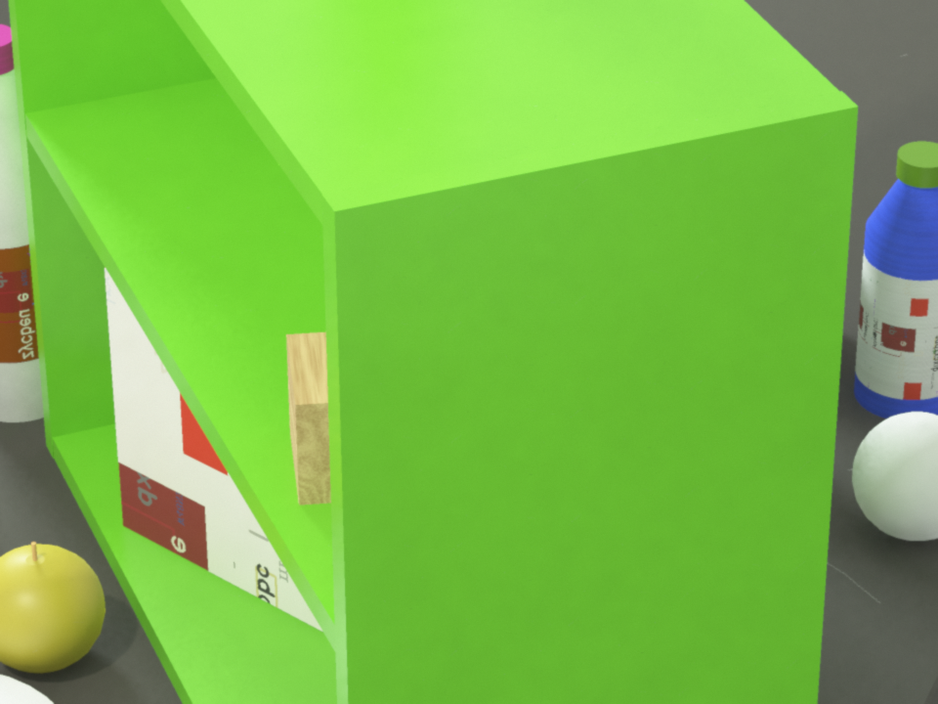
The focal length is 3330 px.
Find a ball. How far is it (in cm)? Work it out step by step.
Position in the image: (900, 476)
Endpoints: (895, 416), (895, 537)
Size in pixels = 537 - 416 = 121 px
True size ≈ 6.5 cm
Depth = focal length * true size / size in pixels = 3330 * 6.5 / 121 = 178.9 cm
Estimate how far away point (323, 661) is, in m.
1.689
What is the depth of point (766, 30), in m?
1.380
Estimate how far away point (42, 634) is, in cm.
166.9
